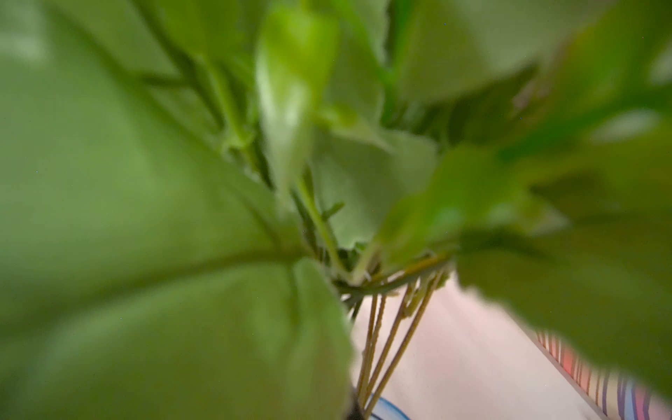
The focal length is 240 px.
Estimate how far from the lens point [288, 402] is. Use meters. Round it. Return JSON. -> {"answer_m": 0.06}
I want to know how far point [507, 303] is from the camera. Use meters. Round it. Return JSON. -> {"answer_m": 0.07}
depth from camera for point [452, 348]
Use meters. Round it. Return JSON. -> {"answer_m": 0.39}
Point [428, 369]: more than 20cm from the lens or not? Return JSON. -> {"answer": true}
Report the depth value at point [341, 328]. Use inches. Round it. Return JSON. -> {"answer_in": 3}
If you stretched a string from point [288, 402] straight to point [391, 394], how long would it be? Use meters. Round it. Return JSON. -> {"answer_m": 0.34}
